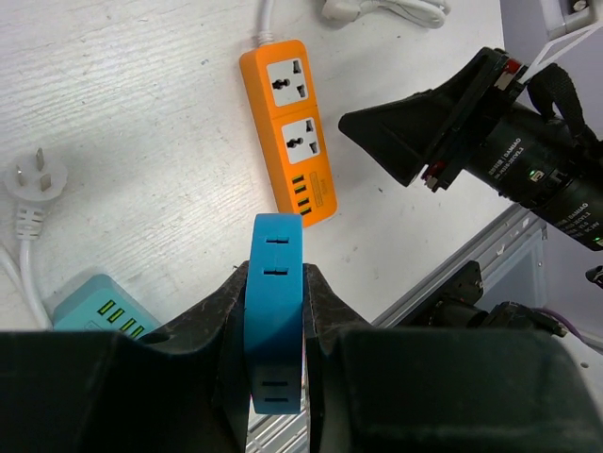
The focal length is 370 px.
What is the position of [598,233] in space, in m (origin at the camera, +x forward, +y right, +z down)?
(0.239, 0.198, 0.002)

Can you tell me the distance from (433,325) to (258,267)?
46.4 centimetres

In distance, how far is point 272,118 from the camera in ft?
1.01

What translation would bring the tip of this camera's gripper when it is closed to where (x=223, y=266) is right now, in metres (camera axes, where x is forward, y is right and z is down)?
(0.196, -0.061, 0.017)

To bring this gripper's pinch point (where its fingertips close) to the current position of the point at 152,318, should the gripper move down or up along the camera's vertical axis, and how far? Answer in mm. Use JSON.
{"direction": "down", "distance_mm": 56}

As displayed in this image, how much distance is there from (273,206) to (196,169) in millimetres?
84

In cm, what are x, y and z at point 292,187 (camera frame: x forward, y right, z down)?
(33.2, -0.2, -3.8)

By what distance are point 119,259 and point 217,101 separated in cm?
15.2

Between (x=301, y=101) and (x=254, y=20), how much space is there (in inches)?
3.13

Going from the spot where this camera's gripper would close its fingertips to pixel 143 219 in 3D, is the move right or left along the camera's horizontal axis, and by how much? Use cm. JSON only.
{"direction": "left", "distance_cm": 11.7}

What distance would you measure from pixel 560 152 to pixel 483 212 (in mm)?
338

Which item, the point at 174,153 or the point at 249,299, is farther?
the point at 174,153

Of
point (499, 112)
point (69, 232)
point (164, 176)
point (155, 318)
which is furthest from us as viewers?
point (155, 318)

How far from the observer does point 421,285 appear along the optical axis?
19.99 inches

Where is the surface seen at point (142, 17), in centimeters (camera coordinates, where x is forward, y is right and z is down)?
(26.9, -11.2, -15.6)

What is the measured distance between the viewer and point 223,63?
0.31 meters

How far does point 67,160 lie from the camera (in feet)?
0.86

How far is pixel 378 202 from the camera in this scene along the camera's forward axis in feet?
1.42

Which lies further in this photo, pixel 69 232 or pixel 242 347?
pixel 69 232

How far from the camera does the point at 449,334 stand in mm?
34

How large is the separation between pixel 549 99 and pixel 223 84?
0.24 metres

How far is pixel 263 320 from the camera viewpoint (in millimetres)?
102

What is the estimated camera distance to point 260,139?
0.34m

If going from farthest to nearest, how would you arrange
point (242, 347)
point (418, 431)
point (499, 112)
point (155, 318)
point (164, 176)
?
1. point (155, 318)
2. point (164, 176)
3. point (499, 112)
4. point (242, 347)
5. point (418, 431)

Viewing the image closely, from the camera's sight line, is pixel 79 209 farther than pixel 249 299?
Yes

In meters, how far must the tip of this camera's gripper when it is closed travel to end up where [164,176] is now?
0.19

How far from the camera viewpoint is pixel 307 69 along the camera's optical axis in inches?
12.38
